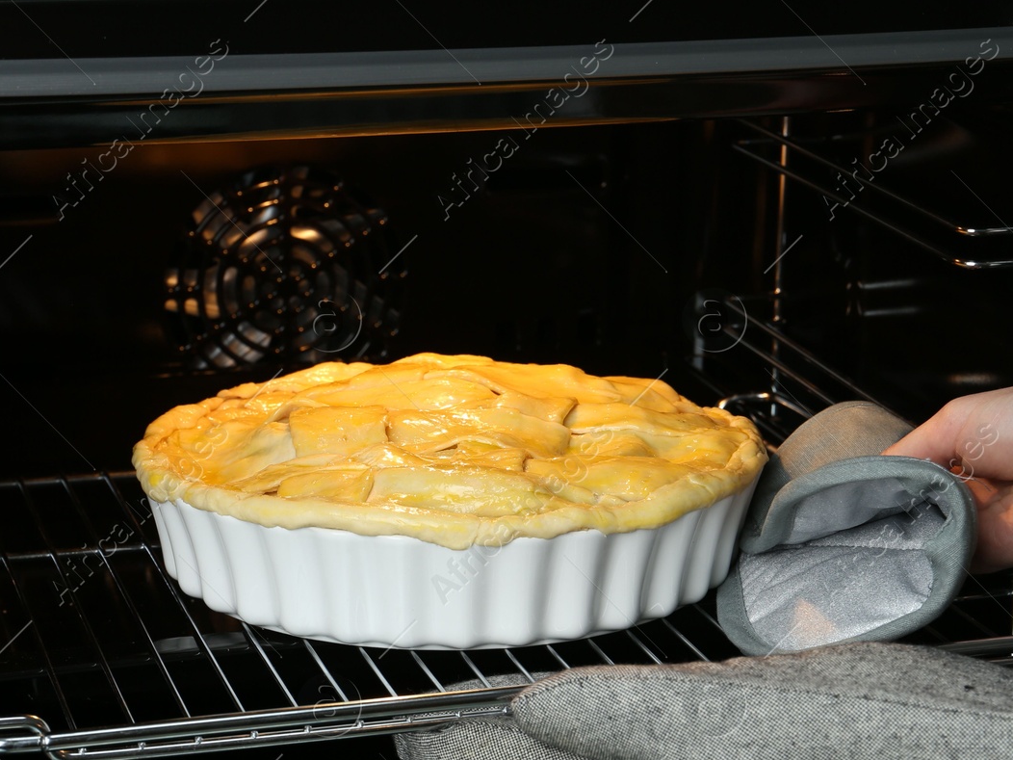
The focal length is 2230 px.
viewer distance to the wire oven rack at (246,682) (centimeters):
100.0
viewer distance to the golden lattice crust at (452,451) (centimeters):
90.1
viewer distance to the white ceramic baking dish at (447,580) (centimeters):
86.1
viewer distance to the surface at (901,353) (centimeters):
104.9
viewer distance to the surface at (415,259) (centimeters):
110.5
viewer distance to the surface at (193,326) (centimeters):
109.2
